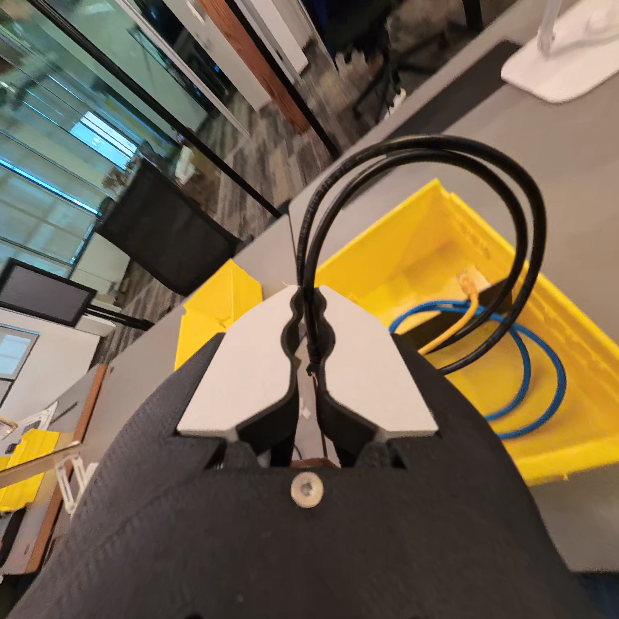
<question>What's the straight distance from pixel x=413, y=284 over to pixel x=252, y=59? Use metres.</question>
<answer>approx. 2.64 m</answer>
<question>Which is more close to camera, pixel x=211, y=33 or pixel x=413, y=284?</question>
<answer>pixel x=413, y=284</answer>
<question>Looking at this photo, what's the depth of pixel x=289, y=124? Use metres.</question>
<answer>approx. 2.87 m</answer>
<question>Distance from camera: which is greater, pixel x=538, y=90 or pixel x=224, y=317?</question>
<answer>pixel x=224, y=317</answer>
